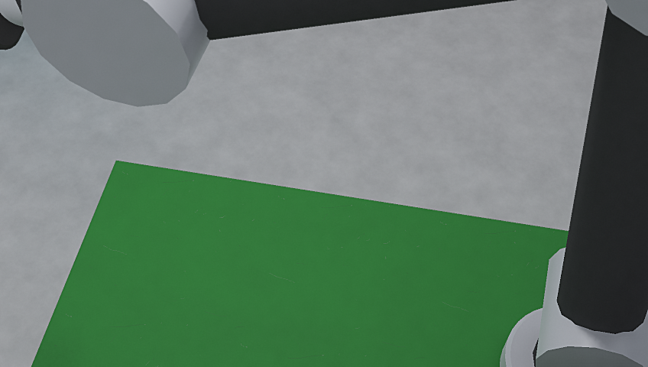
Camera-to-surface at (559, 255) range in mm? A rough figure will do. The distance from the camera to the surface at (559, 255) is 696 millimeters.
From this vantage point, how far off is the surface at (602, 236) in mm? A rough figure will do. From where the picture was taken, the surface at (602, 236) is about 540 millimeters away.
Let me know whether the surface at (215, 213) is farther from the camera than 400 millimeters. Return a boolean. True
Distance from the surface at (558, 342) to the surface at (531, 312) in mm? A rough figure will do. A string stretched from the surface at (531, 312) to the surface at (558, 342) would measure 143 millimeters.
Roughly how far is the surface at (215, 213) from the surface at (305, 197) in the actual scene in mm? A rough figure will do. As the crow flies, the surface at (215, 213) to the surface at (305, 197) is 98 millimeters.
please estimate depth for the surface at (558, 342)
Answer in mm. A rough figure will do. Measured from the camera, the surface at (558, 342) is 641 millimeters away.
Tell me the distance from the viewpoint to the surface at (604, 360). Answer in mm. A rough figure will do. The surface at (604, 360) sits 634 millimeters from the camera.
